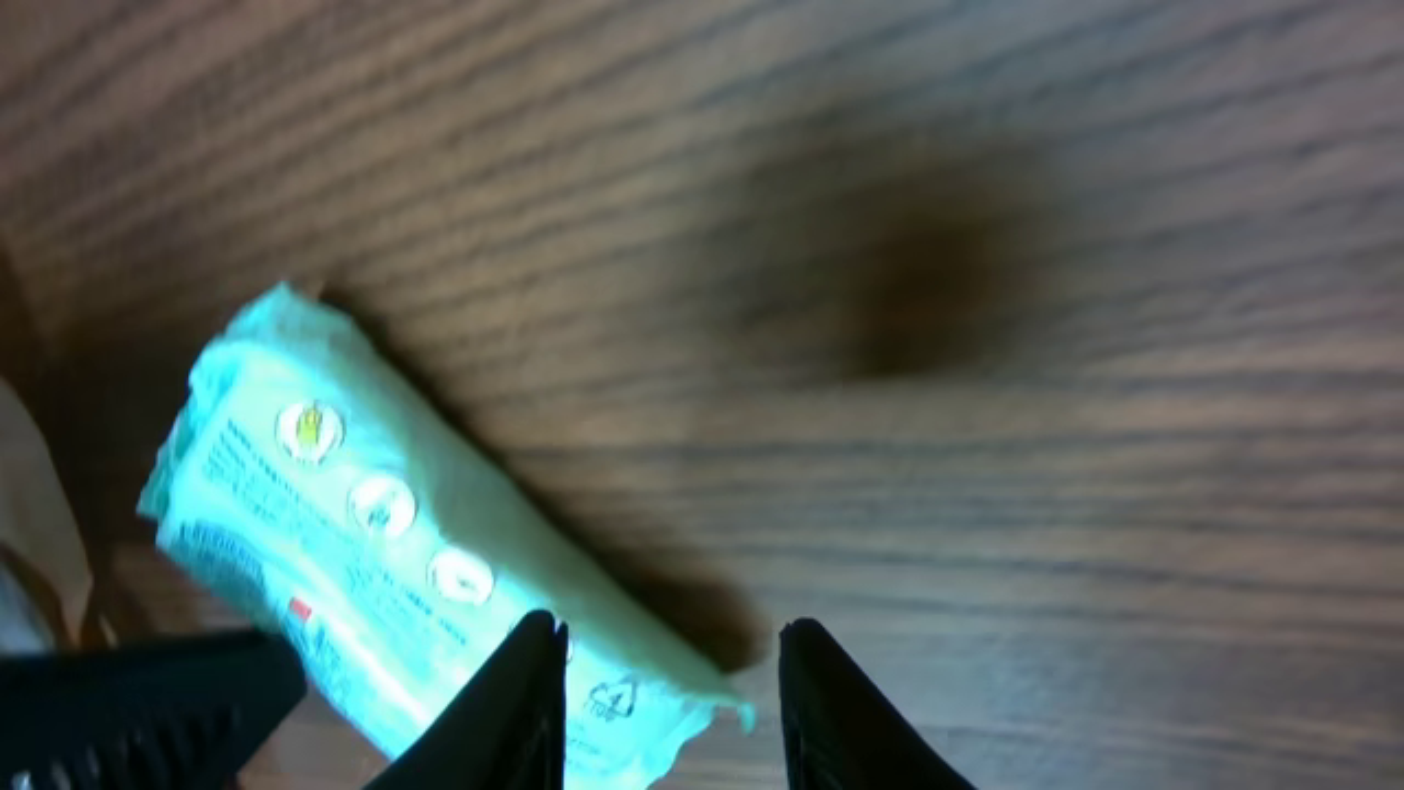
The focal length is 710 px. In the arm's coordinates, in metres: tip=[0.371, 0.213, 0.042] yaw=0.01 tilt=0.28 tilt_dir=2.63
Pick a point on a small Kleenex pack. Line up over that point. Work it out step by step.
Small Kleenex pack: at (338, 514)
Spot straight below the gripper: (756, 501)
Gap right in the image ~ -0.077 m
Gap up in the image ~ -0.001 m
Image right, in the arm's axes = (cos(yaw), sin(yaw)) = (cos(0.01), sin(0.01)) = (1.000, 0.010)
Image up, in the arm's axes = (-sin(yaw), cos(yaw)) = (-0.010, 1.000)
Move = gap right * image right + gap up * image up = -0.077 * (1.000, 0.010) + (-0.001) * (-0.010, 1.000) = (-0.077, -0.002) m
New position = tip + move = (0.371, 0.213) + (-0.077, -0.002) = (0.294, 0.211) m
Distance to move = sqrt((-0.077)**2 + (-0.002)**2) = 0.077 m
Lined up before the move (within 0.02 m)? 0.077 >= 0.02, so no
